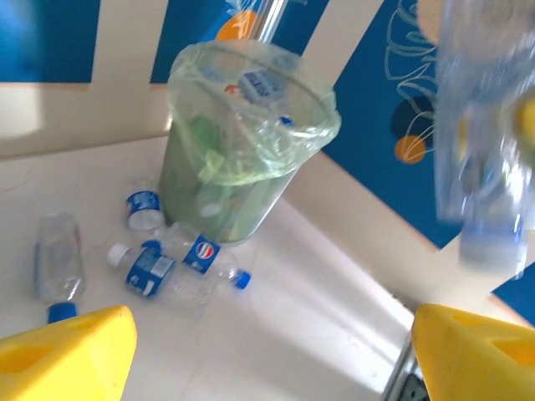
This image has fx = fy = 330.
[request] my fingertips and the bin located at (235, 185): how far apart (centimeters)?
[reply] 41.3 centimeters
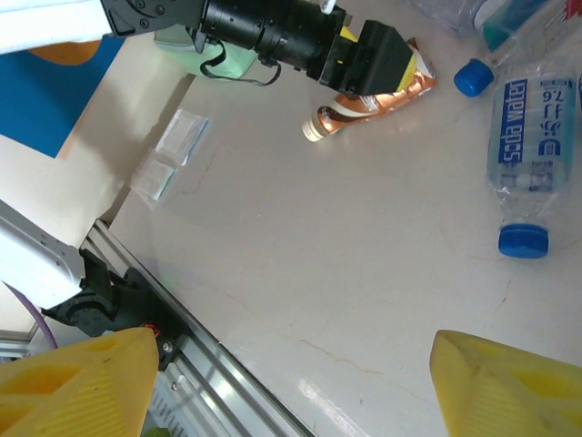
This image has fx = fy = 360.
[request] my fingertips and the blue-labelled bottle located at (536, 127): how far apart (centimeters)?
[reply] 27.7 centimeters
